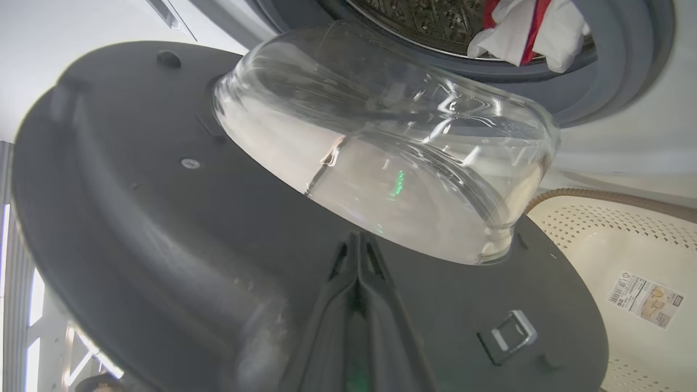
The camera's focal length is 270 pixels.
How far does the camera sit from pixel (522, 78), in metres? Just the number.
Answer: 0.306
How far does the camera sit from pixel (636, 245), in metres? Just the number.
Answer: 0.364
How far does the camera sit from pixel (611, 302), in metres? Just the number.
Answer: 0.389
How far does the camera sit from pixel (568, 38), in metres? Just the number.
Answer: 0.246
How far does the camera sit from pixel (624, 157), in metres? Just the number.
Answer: 0.279
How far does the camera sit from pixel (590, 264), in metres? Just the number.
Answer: 0.387
